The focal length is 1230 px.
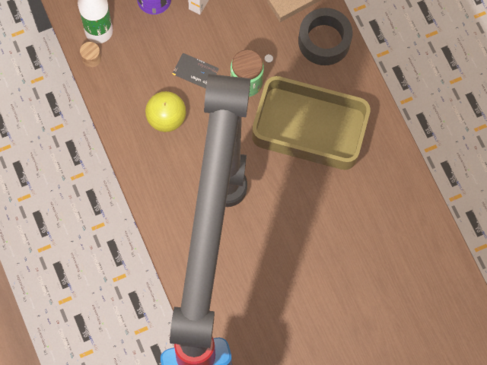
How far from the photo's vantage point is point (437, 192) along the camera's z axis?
2545mm

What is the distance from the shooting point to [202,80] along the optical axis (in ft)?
8.557

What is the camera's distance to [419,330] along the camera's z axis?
8.064ft

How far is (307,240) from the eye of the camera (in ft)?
8.231

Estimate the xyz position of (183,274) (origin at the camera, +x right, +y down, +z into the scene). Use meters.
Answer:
(-0.120, 0.186, 2.483)

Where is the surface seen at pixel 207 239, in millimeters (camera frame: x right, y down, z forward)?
(-59, 92, 1998)

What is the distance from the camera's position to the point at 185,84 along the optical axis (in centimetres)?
260.6

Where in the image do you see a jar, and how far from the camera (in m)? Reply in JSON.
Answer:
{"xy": [249, 68], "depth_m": 2.504}

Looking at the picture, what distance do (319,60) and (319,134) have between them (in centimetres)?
15.9

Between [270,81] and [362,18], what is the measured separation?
0.975 meters

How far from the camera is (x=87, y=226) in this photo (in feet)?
10.697

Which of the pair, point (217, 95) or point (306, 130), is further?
point (306, 130)

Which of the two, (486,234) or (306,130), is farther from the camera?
(486,234)

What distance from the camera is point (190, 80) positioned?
8.555ft

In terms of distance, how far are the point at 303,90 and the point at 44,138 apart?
1.009 metres

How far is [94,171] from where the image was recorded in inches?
130.19

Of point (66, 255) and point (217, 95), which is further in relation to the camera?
point (66, 255)

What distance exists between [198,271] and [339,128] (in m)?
0.684
